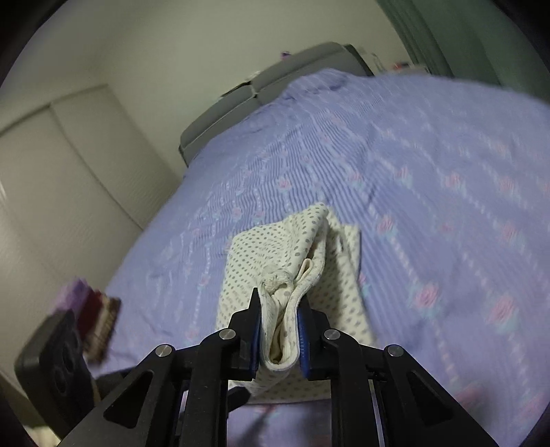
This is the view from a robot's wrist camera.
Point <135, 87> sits 155 centimetres from the camera.
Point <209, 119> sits 167 centimetres from the camera.
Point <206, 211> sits 45 centimetres from the camera.
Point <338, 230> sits 19 centimetres from the camera.
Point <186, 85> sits 161 centimetres from the camera.
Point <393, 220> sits 18 centimetres from the camera.
